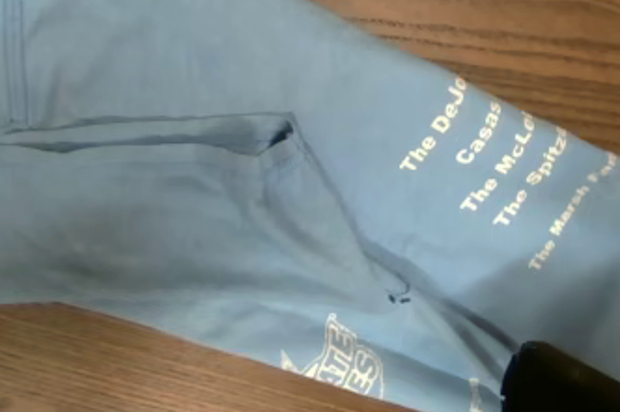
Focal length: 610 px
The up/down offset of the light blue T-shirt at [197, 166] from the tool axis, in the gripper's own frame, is 7 cm down.
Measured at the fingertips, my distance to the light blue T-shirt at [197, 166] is 21 cm.
